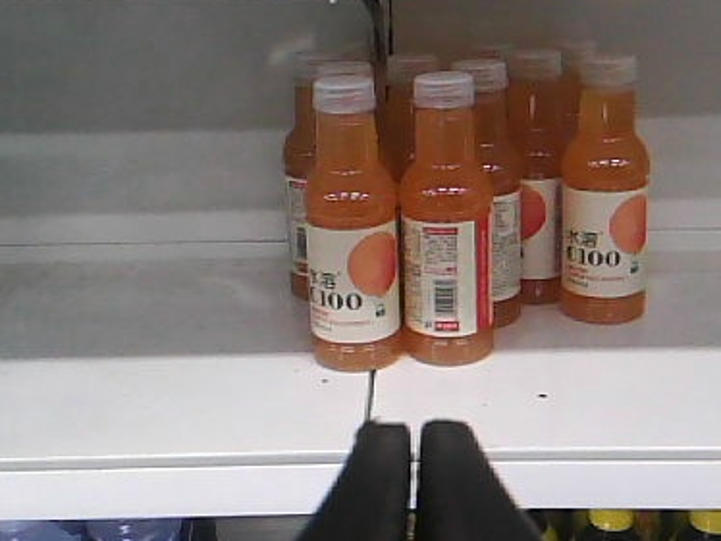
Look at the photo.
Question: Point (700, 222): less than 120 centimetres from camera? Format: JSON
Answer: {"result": true}

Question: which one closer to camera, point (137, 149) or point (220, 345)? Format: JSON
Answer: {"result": "point (220, 345)"}

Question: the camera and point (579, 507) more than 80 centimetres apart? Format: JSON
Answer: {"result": false}

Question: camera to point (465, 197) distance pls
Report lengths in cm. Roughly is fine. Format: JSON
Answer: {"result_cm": 62}

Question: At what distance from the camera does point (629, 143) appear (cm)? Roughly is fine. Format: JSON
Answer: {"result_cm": 68}

